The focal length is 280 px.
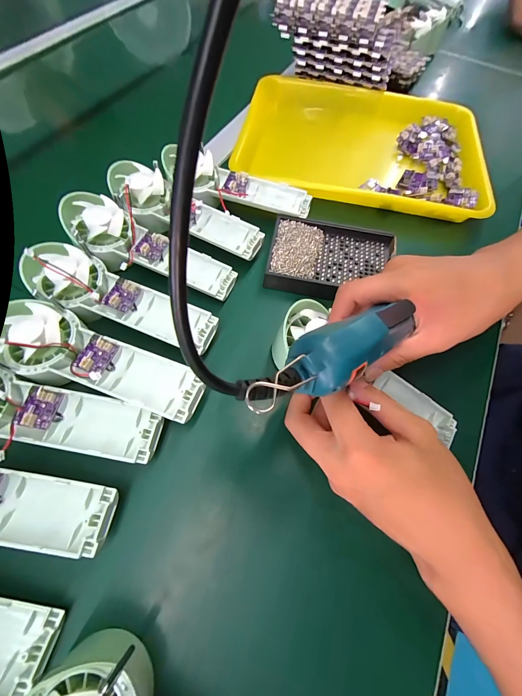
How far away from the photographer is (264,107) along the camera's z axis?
44.5 centimetres

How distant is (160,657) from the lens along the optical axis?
0.608 feet

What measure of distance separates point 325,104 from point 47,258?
469mm

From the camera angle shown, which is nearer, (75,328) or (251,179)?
(75,328)

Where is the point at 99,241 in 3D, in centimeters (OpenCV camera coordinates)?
(-16.4, -10.8, 28.3)

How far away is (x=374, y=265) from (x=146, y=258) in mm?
245

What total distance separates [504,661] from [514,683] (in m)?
0.016

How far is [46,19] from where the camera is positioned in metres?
0.673

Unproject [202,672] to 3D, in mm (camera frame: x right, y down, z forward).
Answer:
(-40, 223, 191)

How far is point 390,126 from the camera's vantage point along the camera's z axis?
44.5 cm

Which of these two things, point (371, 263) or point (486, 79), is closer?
point (371, 263)

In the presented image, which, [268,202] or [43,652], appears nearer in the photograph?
[43,652]

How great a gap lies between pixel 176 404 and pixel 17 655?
174 millimetres

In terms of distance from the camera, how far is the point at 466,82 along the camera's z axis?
0.526 metres

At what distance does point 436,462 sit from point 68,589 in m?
0.266

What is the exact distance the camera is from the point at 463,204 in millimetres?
358

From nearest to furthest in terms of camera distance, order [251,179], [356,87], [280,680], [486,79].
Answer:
[280,680], [251,179], [356,87], [486,79]

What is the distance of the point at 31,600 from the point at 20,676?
0.035 metres

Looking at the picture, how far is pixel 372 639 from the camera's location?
273mm

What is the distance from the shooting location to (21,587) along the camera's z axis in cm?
18.6

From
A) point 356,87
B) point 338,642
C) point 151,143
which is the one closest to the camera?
point 338,642

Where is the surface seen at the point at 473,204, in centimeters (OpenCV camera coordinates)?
(26.9, -18.2, 35.4)

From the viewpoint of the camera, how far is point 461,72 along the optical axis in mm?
535
